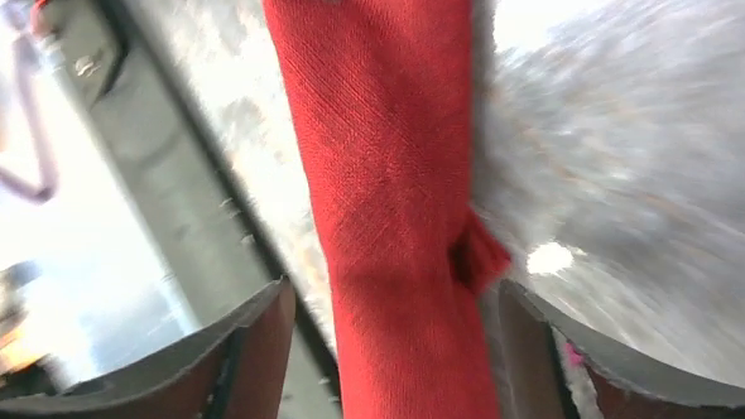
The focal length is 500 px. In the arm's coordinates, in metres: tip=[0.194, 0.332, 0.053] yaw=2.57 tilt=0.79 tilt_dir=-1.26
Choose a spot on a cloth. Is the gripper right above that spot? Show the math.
Cloth: at (374, 61)
Where the gripper would land: (421, 274)
Offset right in the picture ≈ -0.020 m
Offset up in the picture ≈ 0.064 m
Picture right, in the arm's axes = (cos(yaw), sin(yaw)) = (cos(2.57), sin(2.57)) = (-0.841, 0.541)
Picture up, in the arm's axes = (-sin(yaw), cos(yaw)) = (-0.541, -0.841)
Move = offset right × picture right + offset up × picture up = -0.020 × (-0.841, 0.541) + 0.064 × (-0.541, -0.841) = (-0.018, -0.065) m
New position = tip + move = (0.194, 0.332) + (-0.018, -0.065) = (0.176, 0.267) m
Length of the move = √((-0.018)² + (-0.065)²) = 0.067 m
Lined up (within 0.02 m)? 0.067 ≥ 0.02, so no
